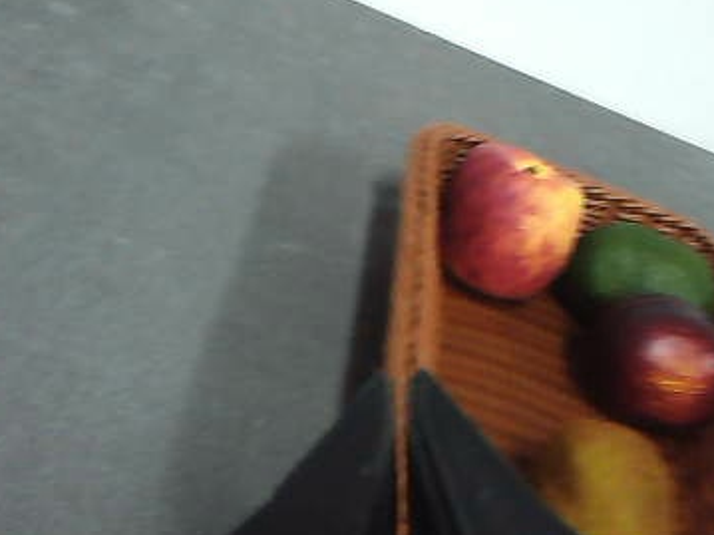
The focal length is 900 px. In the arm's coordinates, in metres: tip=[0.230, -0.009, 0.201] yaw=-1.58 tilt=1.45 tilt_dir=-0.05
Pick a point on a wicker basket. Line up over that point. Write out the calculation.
Wicker basket: pixel (418, 303)
Where the gripper would land: below the image
Gap right in the image ~ 0.050 m
Gap up in the image ~ 0.193 m
Image right, in the arm's axes = (cos(yaw), sin(yaw)) = (cos(-1.58), sin(-1.58)) = (-0.009, -1.000)
Image up, in the arm's axes = (-sin(yaw), cos(yaw)) = (1.000, -0.009)
Move = gap right * image right + gap up * image up = 0.050 * (-0.009, -1.000) + 0.193 * (1.000, -0.009) = (0.193, -0.052) m
New position = tip + move = (0.230, -0.009) + (0.193, -0.052) = (0.423, -0.061) m
Distance to move = sqrt(0.193**2 + (-0.052)**2) = 0.200 m
Lined up already (within 0.02 m)? 0.200 >= 0.02, so no
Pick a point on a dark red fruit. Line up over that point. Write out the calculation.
Dark red fruit: pixel (665, 366)
Where the gripper would land: below the image
Gap right in the image ~ 0.169 m
Gap up in the image ~ 0.217 m
Image right, in the arm's axes = (cos(yaw), sin(yaw)) = (cos(-1.58), sin(-1.58)) = (-0.009, -1.000)
Image up, in the arm's axes = (-sin(yaw), cos(yaw)) = (1.000, -0.009)
Move = gap right * image right + gap up * image up = 0.169 * (-0.009, -1.000) + 0.217 * (1.000, -0.009) = (0.215, -0.171) m
New position = tip + move = (0.230, -0.009) + (0.215, -0.171) = (0.445, -0.180) m
Distance to move = sqrt(0.215**2 + (-0.171)**2) = 0.275 m
Lined up already (within 0.02 m)? 0.275 >= 0.02, so no
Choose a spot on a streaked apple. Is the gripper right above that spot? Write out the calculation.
Streaked apple: pixel (512, 221)
Where the gripper would land: below the image
Gap right in the image ~ 0.095 m
Gap up in the image ~ 0.271 m
Image right, in the arm's axes = (cos(yaw), sin(yaw)) = (cos(-1.58), sin(-1.58)) = (-0.009, -1.000)
Image up, in the arm's axes = (-sin(yaw), cos(yaw)) = (1.000, -0.009)
Move = gap right * image right + gap up * image up = 0.095 * (-0.009, -1.000) + 0.271 * (1.000, -0.009) = (0.270, -0.097) m
New position = tip + move = (0.230, -0.009) + (0.270, -0.097) = (0.500, -0.106) m
Distance to move = sqrt(0.270**2 + (-0.097)**2) = 0.287 m
Lined up (within 0.02 m)? 0.287 >= 0.02, so no
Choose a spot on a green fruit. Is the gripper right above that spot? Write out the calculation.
Green fruit: pixel (647, 267)
Where the gripper would land: below the image
Gap right in the image ~ 0.174 m
Gap up in the image ~ 0.287 m
Image right, in the arm's axes = (cos(yaw), sin(yaw)) = (cos(-1.58), sin(-1.58)) = (-0.009, -1.000)
Image up, in the arm's axes = (-sin(yaw), cos(yaw)) = (1.000, -0.009)
Move = gap right * image right + gap up * image up = 0.174 * (-0.009, -1.000) + 0.287 * (1.000, -0.009) = (0.285, -0.177) m
New position = tip + move = (0.230, -0.009) + (0.285, -0.177) = (0.515, -0.186) m
Distance to move = sqrt(0.285**2 + (-0.177)**2) = 0.335 m
Lined up (within 0.02 m)? 0.335 >= 0.02, so no
